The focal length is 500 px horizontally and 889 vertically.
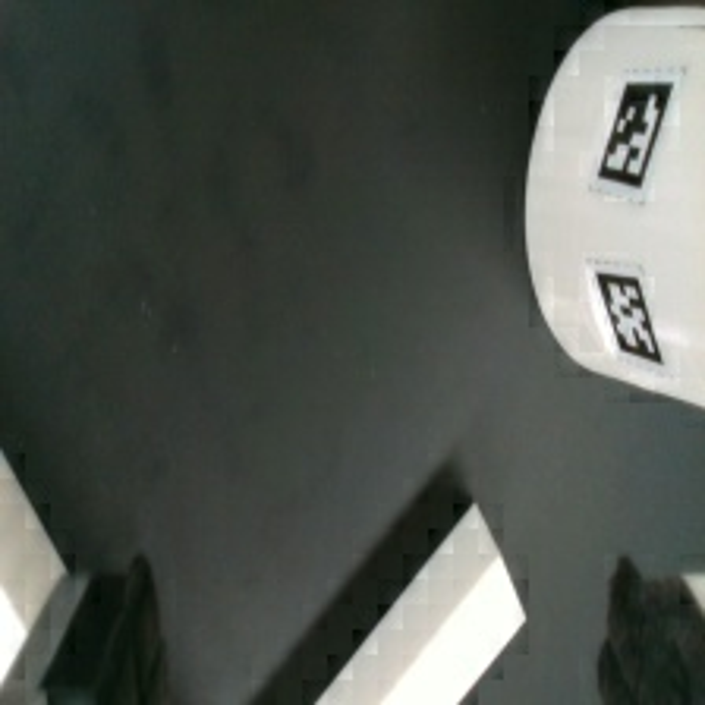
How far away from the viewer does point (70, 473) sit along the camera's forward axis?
20.8cm

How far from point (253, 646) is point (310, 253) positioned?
0.10 meters

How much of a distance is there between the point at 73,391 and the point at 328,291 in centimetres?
10.7

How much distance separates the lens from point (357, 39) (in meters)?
0.20

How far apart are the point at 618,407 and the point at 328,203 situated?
5.68 inches

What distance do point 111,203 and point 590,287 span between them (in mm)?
184

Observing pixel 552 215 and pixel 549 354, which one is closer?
pixel 552 215

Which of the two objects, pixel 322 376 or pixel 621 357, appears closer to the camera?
pixel 621 357

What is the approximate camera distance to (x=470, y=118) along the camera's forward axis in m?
0.21

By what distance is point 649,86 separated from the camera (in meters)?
0.16

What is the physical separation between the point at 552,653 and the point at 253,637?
14.5cm

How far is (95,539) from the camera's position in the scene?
0.699 feet

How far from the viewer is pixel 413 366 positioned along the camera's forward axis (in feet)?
0.72

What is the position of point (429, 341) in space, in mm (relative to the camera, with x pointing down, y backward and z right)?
(-1, -219, 32)

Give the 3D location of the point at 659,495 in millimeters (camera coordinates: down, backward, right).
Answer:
(40, -240, 145)

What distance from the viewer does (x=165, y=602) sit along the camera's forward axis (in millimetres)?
220

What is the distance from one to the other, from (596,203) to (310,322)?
11.2 cm

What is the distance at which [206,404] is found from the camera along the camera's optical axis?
0.21 meters

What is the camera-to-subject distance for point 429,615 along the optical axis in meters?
0.21

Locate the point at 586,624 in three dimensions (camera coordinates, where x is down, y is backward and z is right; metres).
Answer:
(0.077, -0.245, 0.113)
